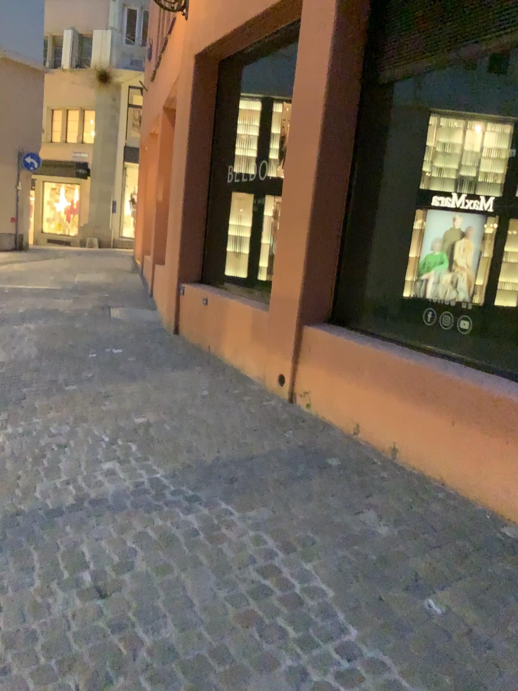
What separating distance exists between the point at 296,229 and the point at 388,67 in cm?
130

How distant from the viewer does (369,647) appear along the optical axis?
191cm

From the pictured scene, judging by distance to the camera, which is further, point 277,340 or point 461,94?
point 277,340

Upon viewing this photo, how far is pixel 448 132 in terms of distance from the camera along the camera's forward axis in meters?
3.60

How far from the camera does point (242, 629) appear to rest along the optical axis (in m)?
1.95

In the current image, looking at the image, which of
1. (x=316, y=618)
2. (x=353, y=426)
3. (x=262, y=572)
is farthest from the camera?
(x=353, y=426)

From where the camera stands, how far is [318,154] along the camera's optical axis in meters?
4.41

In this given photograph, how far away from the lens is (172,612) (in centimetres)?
202

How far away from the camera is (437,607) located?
2137mm

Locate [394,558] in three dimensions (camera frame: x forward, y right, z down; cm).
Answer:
(244, 58, 94)

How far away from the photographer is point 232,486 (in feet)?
10.1

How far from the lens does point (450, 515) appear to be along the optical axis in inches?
112

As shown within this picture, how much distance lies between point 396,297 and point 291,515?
1880 mm

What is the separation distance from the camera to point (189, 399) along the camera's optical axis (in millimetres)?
4551

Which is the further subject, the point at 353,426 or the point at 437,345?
the point at 353,426

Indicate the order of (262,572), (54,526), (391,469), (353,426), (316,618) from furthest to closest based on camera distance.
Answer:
(353,426), (391,469), (54,526), (262,572), (316,618)

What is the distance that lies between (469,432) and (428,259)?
1228 millimetres

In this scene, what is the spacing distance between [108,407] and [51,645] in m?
2.49

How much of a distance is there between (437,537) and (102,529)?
1.51m

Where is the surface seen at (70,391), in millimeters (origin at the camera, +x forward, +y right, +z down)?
(4594, -1500, 427)

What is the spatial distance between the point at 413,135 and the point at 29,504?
3.25 meters

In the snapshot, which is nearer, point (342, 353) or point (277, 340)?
point (342, 353)

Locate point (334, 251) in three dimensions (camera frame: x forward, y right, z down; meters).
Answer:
(4.59, 0.61, -0.69)
